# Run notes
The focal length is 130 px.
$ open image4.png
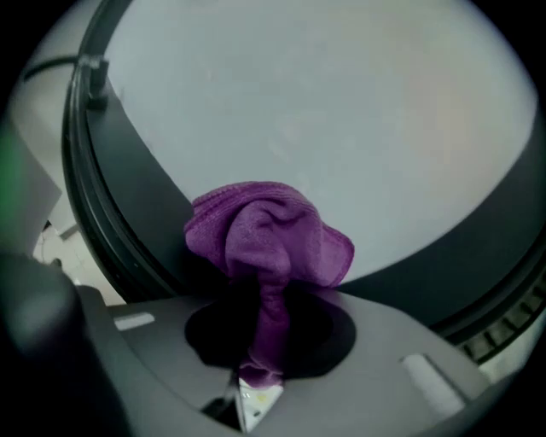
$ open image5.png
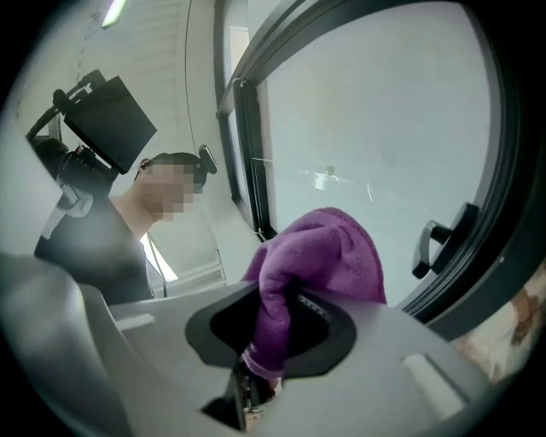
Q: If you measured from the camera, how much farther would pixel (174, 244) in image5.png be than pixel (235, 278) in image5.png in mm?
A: around 869 millimeters
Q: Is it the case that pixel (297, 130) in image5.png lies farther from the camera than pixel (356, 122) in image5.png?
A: yes
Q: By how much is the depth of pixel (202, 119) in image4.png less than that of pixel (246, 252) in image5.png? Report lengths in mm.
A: 721 millimeters
